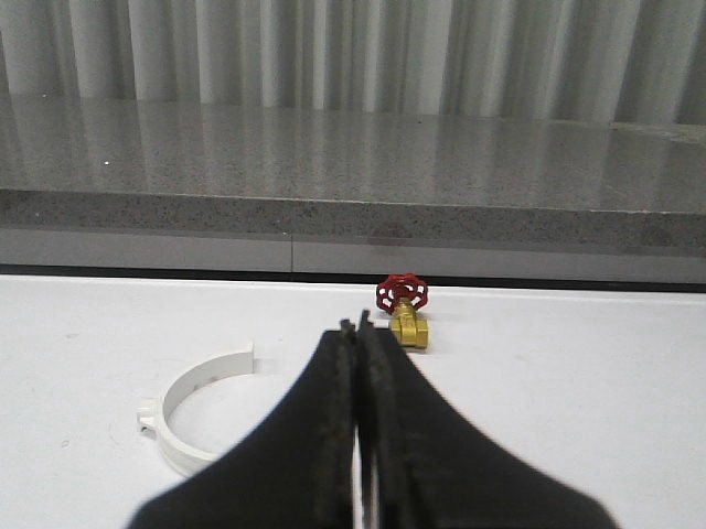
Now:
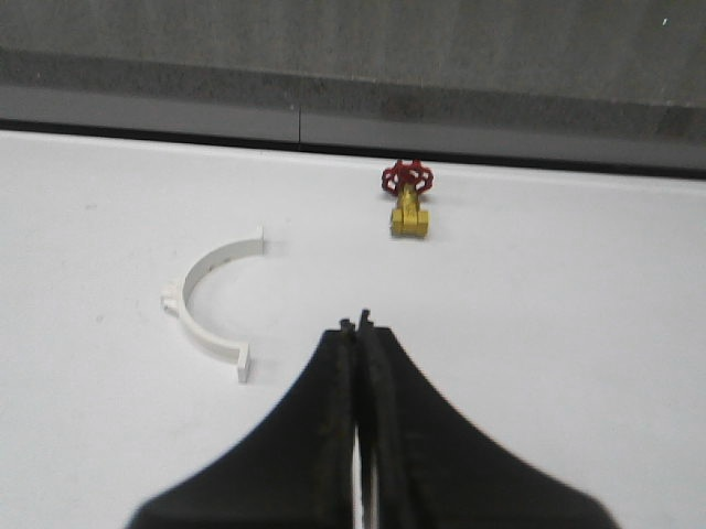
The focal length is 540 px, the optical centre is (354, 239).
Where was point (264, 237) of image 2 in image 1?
[254, 354]
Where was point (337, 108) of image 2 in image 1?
[327, 234]
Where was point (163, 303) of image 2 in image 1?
[140, 422]
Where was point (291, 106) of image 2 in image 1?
[283, 232]
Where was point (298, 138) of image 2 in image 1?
[290, 268]
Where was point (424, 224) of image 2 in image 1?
[423, 333]
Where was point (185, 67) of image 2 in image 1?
[182, 201]
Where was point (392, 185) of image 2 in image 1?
[387, 303]
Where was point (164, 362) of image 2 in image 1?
[136, 485]
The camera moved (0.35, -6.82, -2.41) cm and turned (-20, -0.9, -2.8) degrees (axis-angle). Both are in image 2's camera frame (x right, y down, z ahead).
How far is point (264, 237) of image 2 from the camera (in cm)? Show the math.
In image 1: (254, 354)
Lens distortion: small
With the camera's turn undone = (254, 354) rotated by (20, 0.9, 2.8) degrees = (263, 159)
Parallax in y = 159 - 237 = -78 px
Pixels from centre = 159 - 239 = -80 px
Depth = (focal length · move down - pixels from centre · move ahead) / parallax = (540 · (-6.82) - (-80) · (-2.41)) / (-78) = (-3682.8 - 192.8) / (-78) = -3875.6 / (-78) = 49.7 cm
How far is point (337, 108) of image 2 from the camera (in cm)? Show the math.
In image 1: (327, 234)
Lens distortion: small
With the camera's turn undone = (327, 234) rotated by (20, 0.9, 2.8) degrees = (339, 36)
Parallax in y = 36 - 108 = -72 px
Pixels from centre = 36 - 239 = -203 px
Depth = (focal length · move down - pixels from centre · move ahead) / parallax = (540 · (-6.82) - (-203) · (-2.41)) / (-72) = (-3682.8 - 489.23) / (-72) = -4172.03 / (-72) = 57.9 cm
